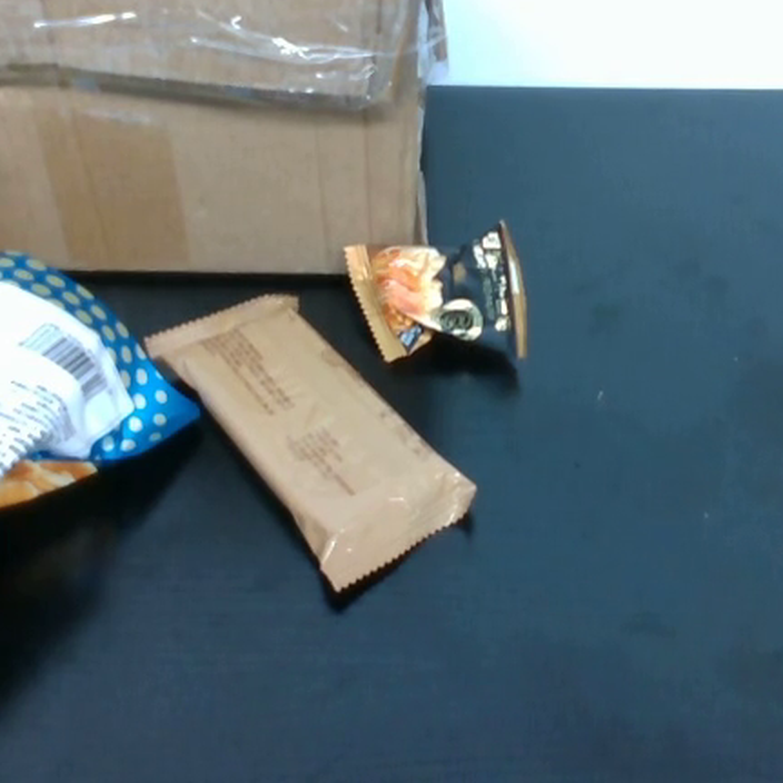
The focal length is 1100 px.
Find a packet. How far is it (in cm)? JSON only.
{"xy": [362, 482], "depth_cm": 39.3}
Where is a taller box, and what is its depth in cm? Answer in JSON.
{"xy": [160, 91], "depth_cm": 42.7}
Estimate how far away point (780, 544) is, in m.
0.400
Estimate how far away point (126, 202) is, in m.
0.469
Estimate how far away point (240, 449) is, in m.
0.412
